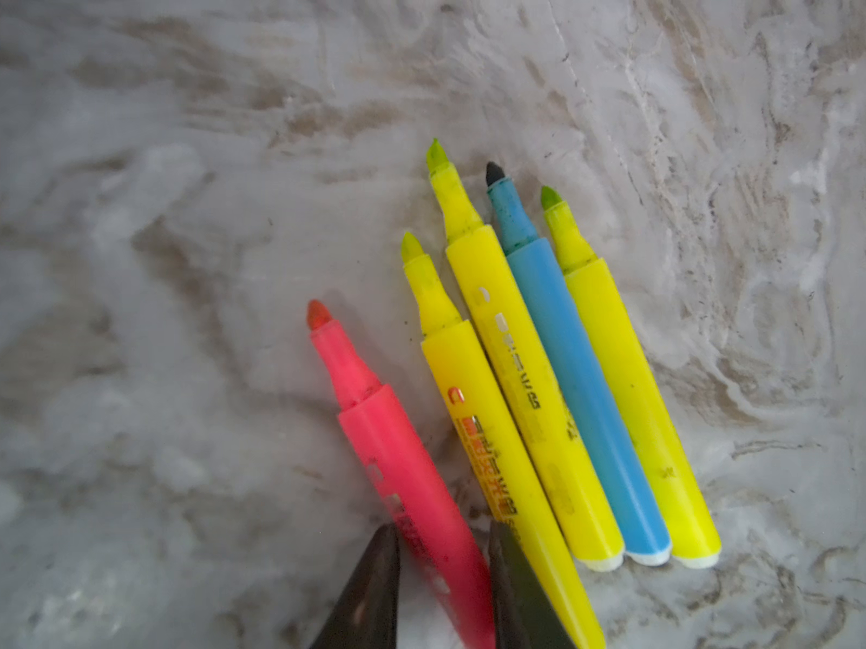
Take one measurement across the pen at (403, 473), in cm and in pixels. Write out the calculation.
Physical size ≈ 1.5 cm
Opposite edges: (376, 489), (430, 459)
Apparent size = √((430 - 376)² + (489 - 459)²) = 62 px
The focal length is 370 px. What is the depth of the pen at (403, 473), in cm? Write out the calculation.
Depth = focal length · physical size / apparent size = 370 · 1.5 / 62 = 9.0 cm
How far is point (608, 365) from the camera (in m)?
0.113
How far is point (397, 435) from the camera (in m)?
0.087
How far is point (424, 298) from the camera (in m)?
0.098
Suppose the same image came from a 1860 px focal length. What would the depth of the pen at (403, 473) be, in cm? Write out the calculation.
Depth = focal length · physical size / apparent size = 1860 · 1.5 / 62 = 45.0 cm
